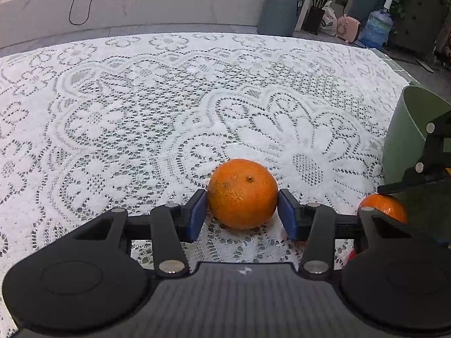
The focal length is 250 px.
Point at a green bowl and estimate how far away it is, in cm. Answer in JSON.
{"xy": [440, 210], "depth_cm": 14.4}
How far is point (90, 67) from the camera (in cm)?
25.4
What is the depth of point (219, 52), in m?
0.343
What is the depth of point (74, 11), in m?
1.038
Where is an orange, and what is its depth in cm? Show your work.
Position in the image: (242, 189)
Edges: (207, 194), (277, 194)
Apparent size = 277 − 207 = 70 px
Actual size ≈ 4.3 cm
Distance = focal length × actual size ÷ apparent size = 250 × 4.3 ÷ 70 = 15.4 cm
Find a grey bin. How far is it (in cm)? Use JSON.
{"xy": [285, 0], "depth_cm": 135.5}
